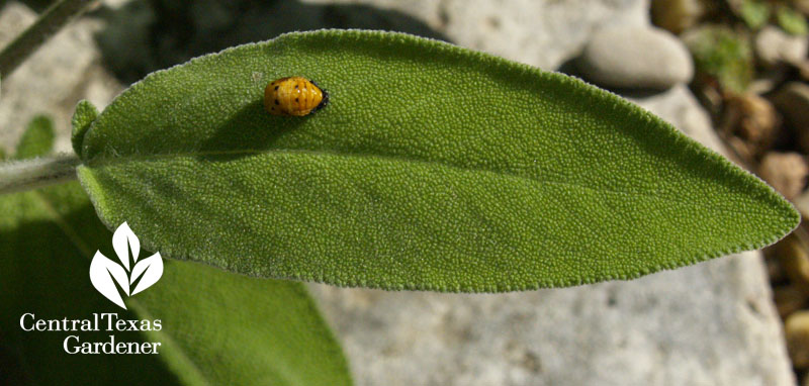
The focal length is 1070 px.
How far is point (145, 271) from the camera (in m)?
0.12
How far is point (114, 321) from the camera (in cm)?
13.0
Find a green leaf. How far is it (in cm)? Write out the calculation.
Location: (413, 172)
Endpoints: (84, 147), (792, 207)
Apparent size = √((792 − 84)² + (207 − 147)²) = 711 px
Real size ≈ 6.6 cm
Depth = focal length × real size ÷ apparent size = 1070 × 6.6 ÷ 711 = 9.9 cm
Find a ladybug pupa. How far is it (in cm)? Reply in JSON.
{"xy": [294, 97], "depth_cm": 9.7}
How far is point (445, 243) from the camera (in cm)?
9.9
